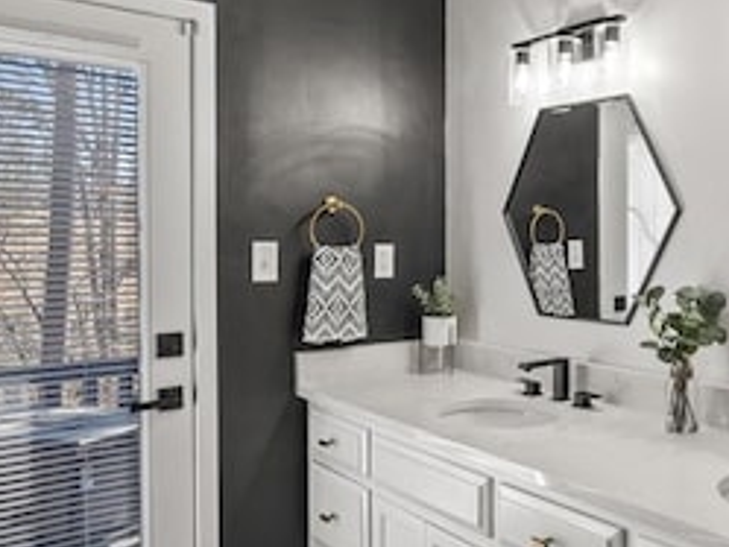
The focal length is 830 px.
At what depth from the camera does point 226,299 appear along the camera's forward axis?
9.00 ft

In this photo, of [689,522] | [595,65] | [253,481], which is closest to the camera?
[689,522]

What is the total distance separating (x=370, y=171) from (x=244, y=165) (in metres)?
0.43

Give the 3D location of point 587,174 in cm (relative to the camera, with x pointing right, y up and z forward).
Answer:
(68, 31, 245)

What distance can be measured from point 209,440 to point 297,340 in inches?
15.6

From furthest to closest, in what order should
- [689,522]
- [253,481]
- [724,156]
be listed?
[253,481]
[724,156]
[689,522]

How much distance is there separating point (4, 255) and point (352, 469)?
107 centimetres

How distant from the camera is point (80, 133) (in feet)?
8.31

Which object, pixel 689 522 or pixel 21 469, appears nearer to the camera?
pixel 689 522

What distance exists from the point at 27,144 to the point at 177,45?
1.62ft

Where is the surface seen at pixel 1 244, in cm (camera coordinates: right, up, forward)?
(-87, 8, 245)

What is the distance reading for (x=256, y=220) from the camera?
2.78 m

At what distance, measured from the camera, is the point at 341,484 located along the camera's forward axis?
2.62m

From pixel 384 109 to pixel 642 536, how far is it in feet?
6.24

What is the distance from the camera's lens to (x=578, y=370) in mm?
2426

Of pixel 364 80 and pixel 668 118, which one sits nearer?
pixel 668 118

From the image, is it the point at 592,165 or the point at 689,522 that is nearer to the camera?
the point at 689,522

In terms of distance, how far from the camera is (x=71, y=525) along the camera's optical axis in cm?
255

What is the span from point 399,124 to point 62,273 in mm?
1157

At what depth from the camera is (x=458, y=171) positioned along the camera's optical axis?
3046 mm

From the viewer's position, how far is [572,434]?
2.00 m

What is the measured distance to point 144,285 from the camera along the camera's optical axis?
2.61m

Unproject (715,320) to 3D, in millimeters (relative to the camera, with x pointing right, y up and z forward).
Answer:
(880, -120, 1942)
